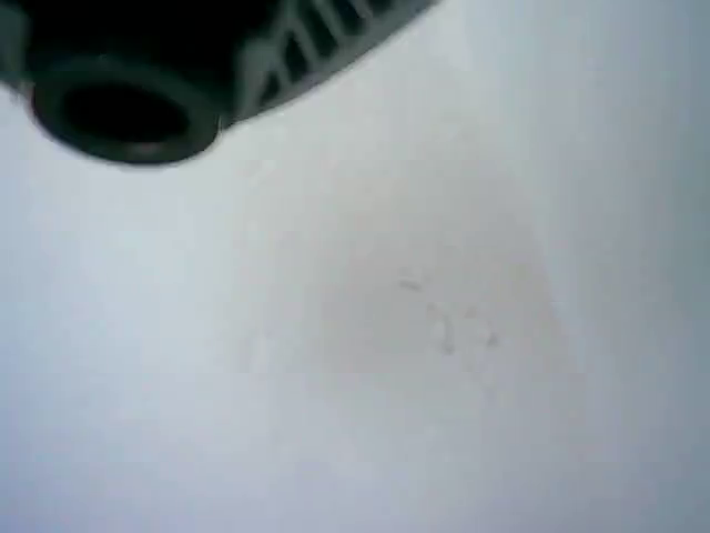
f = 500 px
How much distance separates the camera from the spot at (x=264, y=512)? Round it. roughly 8 inches
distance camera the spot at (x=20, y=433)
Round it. roughly 8 inches
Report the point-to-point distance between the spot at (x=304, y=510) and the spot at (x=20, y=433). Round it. roughly 5 inches
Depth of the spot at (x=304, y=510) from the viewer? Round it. roughly 8 inches
